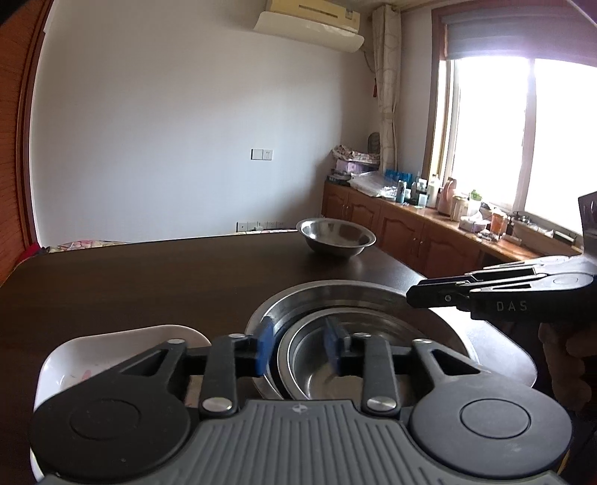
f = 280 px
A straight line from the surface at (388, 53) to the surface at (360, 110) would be 62.9 centimetres long.
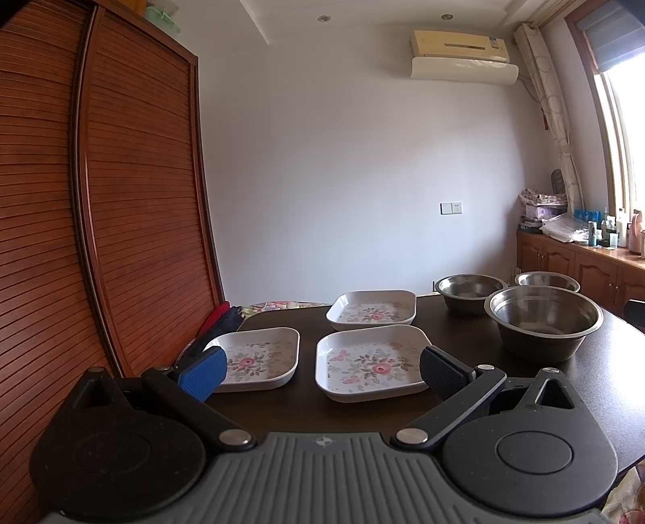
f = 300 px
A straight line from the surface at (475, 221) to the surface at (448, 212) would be 23.7 centimetres long.
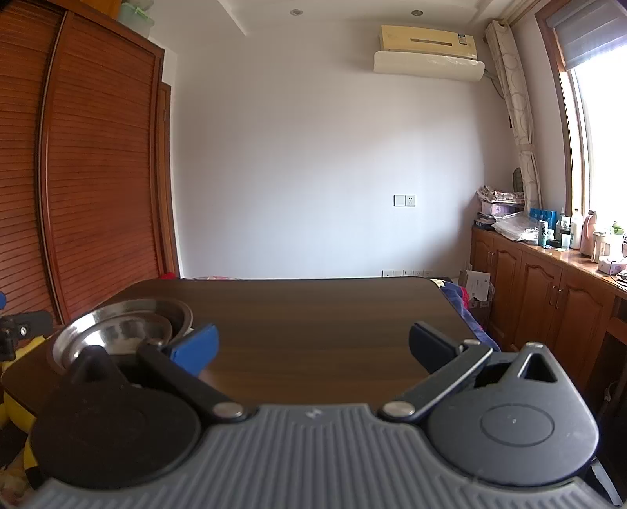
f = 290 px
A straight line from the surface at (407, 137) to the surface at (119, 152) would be 193.6 centimetres long.
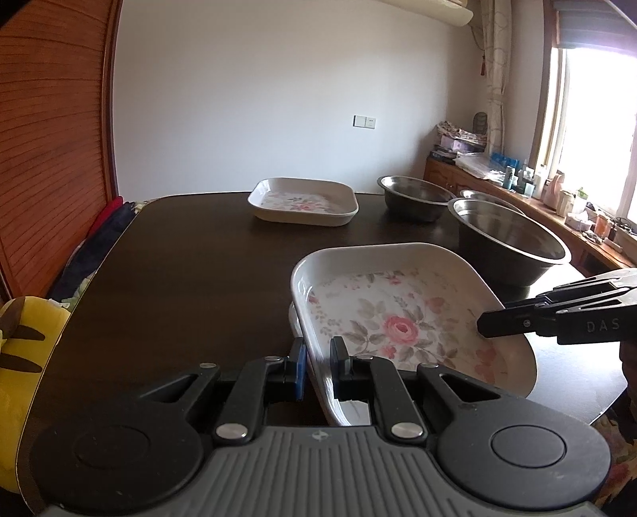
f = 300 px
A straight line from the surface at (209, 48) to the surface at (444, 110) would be 185.6 centimetres long.
